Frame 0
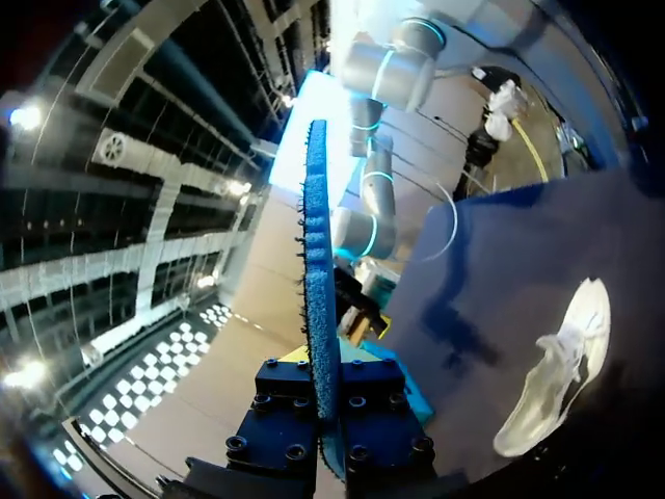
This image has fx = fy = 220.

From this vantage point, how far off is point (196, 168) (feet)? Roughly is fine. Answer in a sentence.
The z-distance from the camera to point (196, 168) is 14 feet.

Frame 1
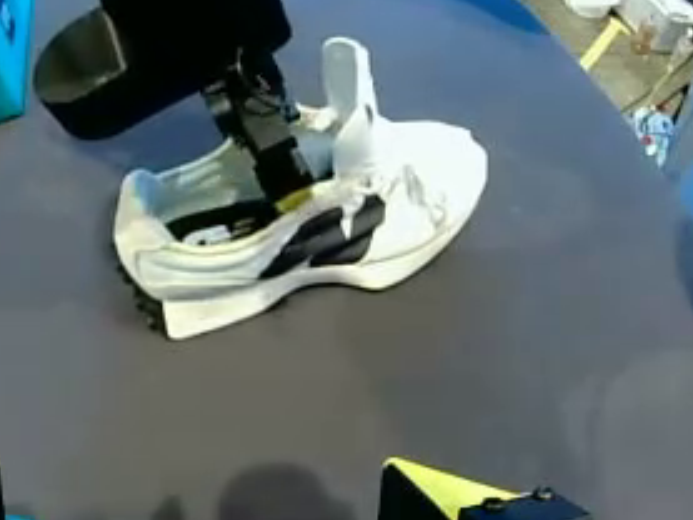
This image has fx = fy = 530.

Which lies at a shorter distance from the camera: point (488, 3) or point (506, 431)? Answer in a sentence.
Comparing how far point (488, 3) and point (506, 431) are from the camera, the nearer is point (506, 431).

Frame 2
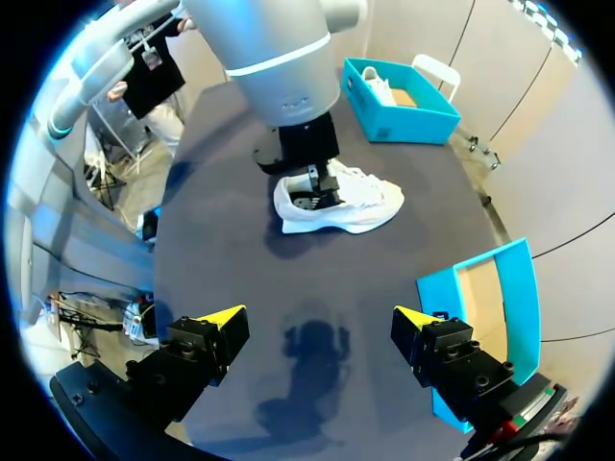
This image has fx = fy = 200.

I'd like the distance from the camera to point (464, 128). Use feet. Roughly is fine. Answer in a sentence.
From the lens, point (464, 128) is about 6 feet away.

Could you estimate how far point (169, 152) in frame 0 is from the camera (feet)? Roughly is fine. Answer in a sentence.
Judging by eye, point (169, 152) in frame 0 is 11 feet from the camera.

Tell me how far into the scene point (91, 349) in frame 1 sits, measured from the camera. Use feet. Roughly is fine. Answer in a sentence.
Measured from the camera, point (91, 349) in frame 1 is 1 foot away.

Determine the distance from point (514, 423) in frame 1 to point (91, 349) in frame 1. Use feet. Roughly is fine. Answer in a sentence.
Going straight from point (514, 423) in frame 1 to point (91, 349) in frame 1 covers 1 foot.

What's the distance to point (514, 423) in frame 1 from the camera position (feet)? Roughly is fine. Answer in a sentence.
In camera coordinates, point (514, 423) in frame 1 has a depth of 1 foot.

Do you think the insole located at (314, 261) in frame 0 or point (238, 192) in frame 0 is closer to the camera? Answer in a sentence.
Out of the insole located at (314, 261) in frame 0 and point (238, 192) in frame 0, closest to the camera is the insole located at (314, 261) in frame 0.

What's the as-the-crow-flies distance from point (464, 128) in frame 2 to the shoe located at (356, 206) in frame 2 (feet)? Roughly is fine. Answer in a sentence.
Measured in 3D, the distance from point (464, 128) in frame 2 to the shoe located at (356, 206) in frame 2 is 8 feet.

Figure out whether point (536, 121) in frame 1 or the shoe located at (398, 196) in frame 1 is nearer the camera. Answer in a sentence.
Weighing the shoe located at (398, 196) in frame 1 against point (536, 121) in frame 1 for camera distance, the nearer is the shoe located at (398, 196) in frame 1.

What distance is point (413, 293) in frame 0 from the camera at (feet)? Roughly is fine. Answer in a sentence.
The scene depth at point (413, 293) in frame 0 is 3 feet.

